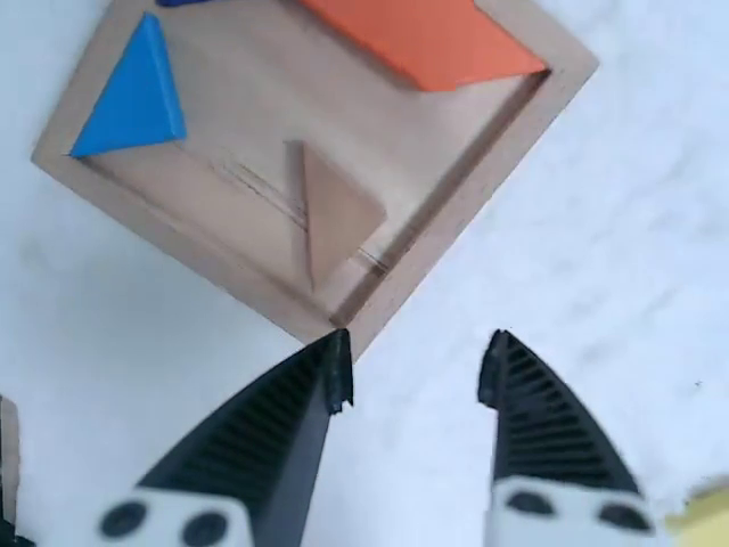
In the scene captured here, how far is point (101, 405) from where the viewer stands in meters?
0.197

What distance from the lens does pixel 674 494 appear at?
0.685ft

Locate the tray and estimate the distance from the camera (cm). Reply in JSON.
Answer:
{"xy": [472, 189], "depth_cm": 17.3}

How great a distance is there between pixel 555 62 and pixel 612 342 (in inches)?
3.95

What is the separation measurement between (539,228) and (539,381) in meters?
0.084

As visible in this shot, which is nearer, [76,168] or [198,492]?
[198,492]

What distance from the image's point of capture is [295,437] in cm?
9.6

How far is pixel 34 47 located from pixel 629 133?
19.0cm

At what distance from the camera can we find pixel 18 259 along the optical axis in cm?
18.0

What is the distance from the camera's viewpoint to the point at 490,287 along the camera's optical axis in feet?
0.602

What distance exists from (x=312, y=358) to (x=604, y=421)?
13.7cm

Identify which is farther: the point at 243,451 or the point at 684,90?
the point at 684,90

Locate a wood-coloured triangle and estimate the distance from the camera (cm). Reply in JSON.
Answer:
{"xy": [336, 217], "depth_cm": 17.5}

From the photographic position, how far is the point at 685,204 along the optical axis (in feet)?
0.573

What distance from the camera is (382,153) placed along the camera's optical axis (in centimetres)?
16.9

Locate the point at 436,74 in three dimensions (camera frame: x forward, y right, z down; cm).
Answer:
(15.7, 2.4, -5.8)

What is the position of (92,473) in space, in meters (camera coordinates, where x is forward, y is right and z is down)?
(0.206, -0.105, 0.082)

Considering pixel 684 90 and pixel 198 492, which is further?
pixel 684 90

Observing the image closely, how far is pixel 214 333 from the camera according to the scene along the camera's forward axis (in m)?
0.188
